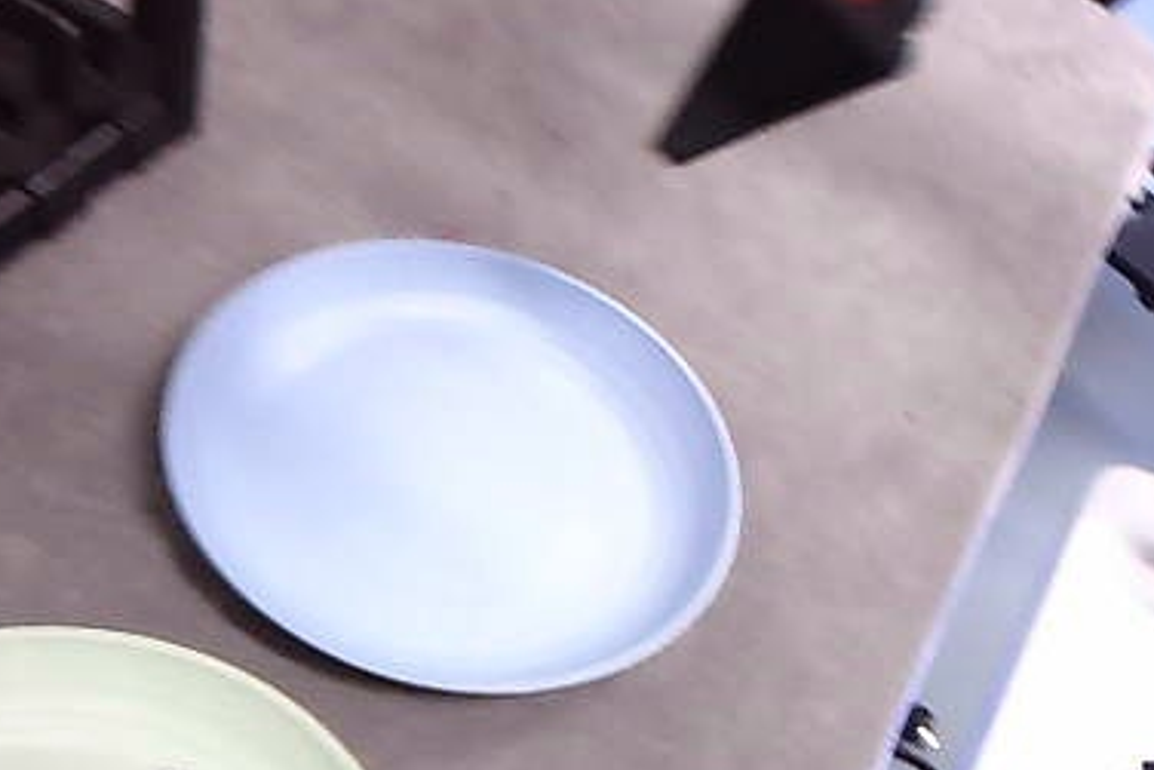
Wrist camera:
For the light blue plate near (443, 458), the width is 20.4 centimeters.
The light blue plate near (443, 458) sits 50.8 centimeters from the camera.
